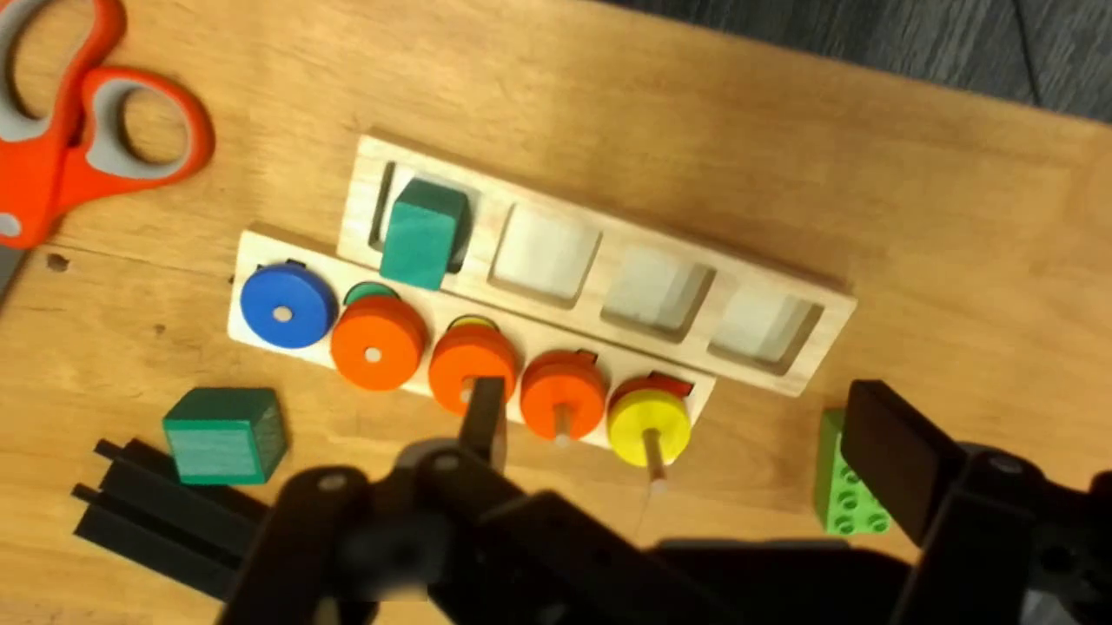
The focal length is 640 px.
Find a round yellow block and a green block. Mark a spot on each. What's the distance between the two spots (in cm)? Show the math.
Round yellow block: at (650, 409), depth ~ 27.5 cm
Green block: at (226, 430), depth ~ 28.2 cm
Difference in the image plane ~ 18.7 cm
Depth difference = 28.2 - 27.5 = 0.7 cm
Distance = sqrt(difference in the image plane**2 + depth difference**2) = sqrt(18.7**2 + 0.7**2) = 18.7 cm
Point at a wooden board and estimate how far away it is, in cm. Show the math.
Position in the image: (739, 276)
Edge pixels: (349, 191), (825, 353)
Apparent span = sqrt((825 - 349)**2 + (353 - 191)**2) = 503 px
Real span ~ 21.2 cm
Depth = focal length * real span / apparent span = 640 * 21.2 / 503 = 27.0 cm
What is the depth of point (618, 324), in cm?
28.1
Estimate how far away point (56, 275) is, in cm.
28.1
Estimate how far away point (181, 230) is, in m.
0.27
